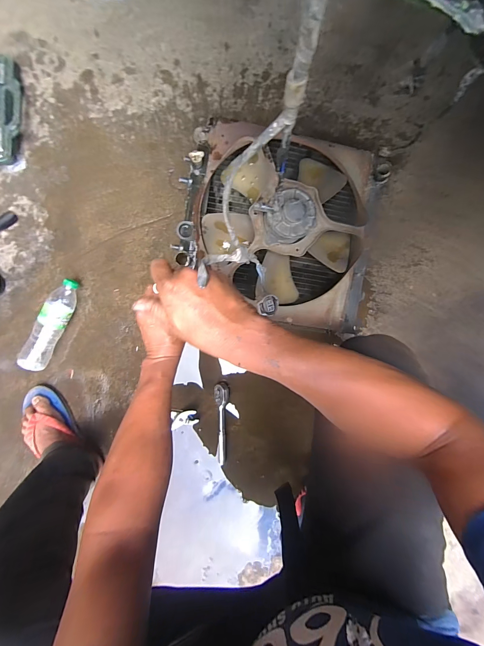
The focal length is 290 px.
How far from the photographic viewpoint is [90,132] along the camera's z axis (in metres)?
0.680

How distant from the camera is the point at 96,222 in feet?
2.245

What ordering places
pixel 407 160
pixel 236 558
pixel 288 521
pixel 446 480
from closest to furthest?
1. pixel 446 480
2. pixel 288 521
3. pixel 407 160
4. pixel 236 558

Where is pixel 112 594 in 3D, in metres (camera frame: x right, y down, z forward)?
(-0.115, 0.242, 0.262)

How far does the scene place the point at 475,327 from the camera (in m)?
0.668

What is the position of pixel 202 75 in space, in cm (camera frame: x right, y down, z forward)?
(-8.9, -55.6, 66.3)

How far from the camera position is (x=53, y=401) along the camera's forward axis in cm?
68.9

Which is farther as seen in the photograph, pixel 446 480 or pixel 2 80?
pixel 2 80

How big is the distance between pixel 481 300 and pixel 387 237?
0.837ft

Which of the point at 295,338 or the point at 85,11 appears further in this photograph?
the point at 85,11

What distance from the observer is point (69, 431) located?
668mm

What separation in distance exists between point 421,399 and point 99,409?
67.9 centimetres

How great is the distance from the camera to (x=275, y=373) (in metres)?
0.304

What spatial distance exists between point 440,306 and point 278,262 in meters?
0.424

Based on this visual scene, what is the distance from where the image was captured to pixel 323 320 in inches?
21.77

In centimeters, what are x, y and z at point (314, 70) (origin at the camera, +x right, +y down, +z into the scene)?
(16.2, -56.6, 66.1)

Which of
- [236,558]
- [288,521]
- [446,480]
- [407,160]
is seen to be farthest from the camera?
[236,558]

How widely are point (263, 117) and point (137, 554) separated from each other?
80.2 cm

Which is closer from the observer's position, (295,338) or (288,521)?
(295,338)

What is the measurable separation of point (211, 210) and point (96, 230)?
0.319 metres

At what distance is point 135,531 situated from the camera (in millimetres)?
315

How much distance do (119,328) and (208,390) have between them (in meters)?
0.258

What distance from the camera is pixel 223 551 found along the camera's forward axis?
0.724 meters
